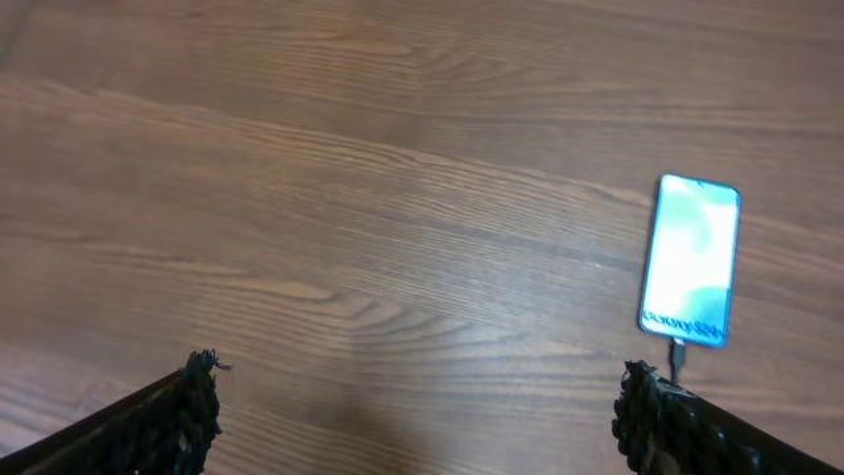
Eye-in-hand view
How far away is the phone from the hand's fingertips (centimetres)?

38.9

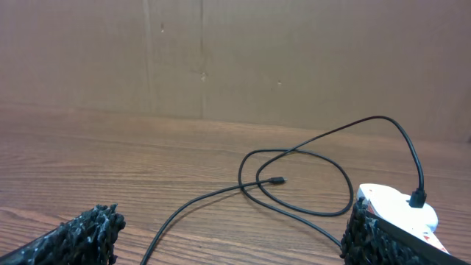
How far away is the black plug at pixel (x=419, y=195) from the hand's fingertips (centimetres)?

28.3

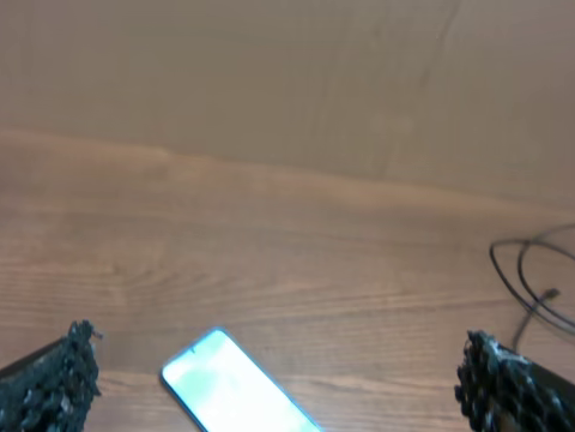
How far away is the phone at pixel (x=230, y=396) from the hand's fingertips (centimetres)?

29.2

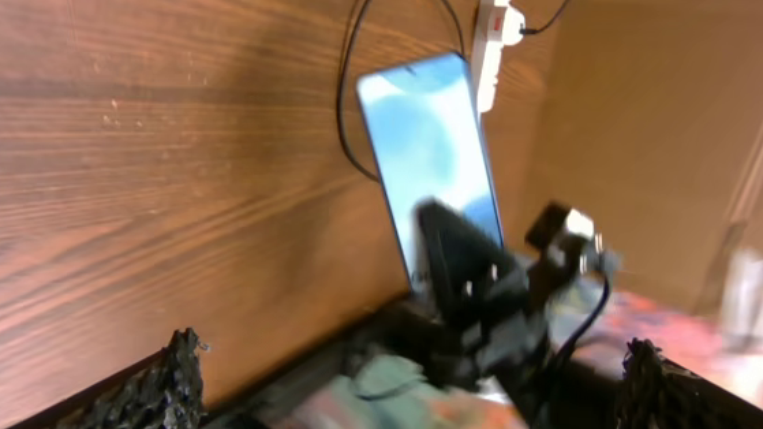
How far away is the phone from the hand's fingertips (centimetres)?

23.3

